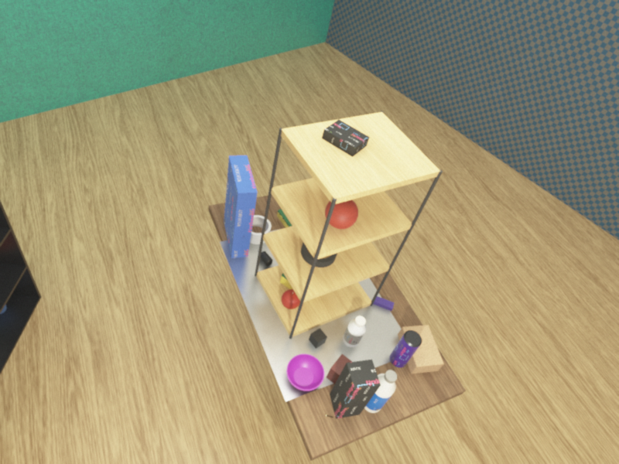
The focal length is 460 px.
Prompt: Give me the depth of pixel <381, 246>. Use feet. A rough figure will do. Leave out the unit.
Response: 10

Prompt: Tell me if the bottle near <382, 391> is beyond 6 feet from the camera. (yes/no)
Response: No

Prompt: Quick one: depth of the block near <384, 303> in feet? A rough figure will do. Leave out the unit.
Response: 5

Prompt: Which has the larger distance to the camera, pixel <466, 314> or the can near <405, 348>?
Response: pixel <466, 314>

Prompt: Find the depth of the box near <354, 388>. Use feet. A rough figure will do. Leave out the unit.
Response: 4

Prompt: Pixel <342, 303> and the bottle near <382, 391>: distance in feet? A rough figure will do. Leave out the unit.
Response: 1

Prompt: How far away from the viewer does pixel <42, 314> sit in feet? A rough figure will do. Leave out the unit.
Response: 7

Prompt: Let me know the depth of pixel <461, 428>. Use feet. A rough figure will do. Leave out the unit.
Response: 7

